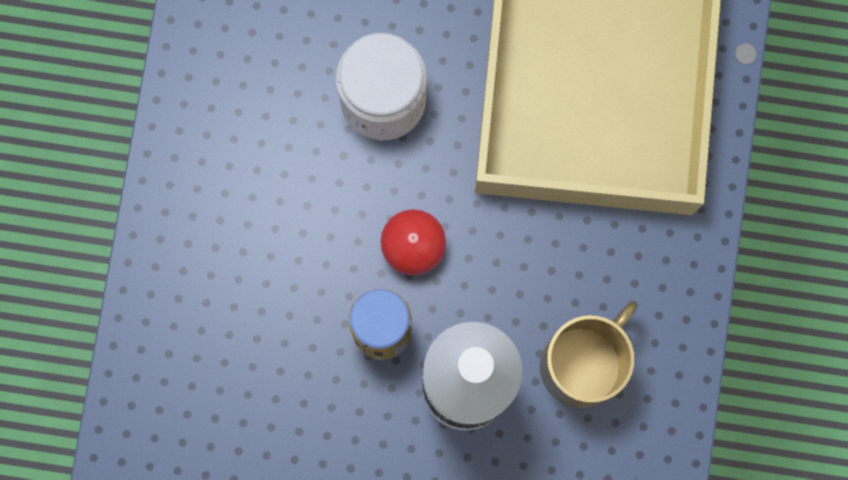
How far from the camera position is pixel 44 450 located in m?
2.780

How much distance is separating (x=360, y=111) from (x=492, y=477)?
392 mm

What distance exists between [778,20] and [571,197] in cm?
112.6

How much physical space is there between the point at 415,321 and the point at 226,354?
19.5 cm

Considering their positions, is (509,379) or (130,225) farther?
(130,225)

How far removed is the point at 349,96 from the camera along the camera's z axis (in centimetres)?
179.3

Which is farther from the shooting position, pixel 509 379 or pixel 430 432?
pixel 430 432

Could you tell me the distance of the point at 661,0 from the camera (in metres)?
1.928

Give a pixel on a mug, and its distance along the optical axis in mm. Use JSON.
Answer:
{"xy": [588, 359], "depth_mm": 1875}

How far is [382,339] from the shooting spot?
175.6 centimetres

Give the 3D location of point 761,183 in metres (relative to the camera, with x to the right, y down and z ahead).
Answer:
(0.519, -0.087, 2.842)

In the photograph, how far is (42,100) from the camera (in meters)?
2.853

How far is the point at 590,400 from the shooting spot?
5.772 feet

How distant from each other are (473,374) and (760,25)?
1.916 ft

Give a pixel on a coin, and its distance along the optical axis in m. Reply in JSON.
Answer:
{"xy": [745, 53], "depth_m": 1.922}

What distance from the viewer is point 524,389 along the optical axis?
187.5cm

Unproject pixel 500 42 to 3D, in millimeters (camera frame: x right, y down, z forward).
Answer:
(80, -205, 1921)

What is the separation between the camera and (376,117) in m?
1.807
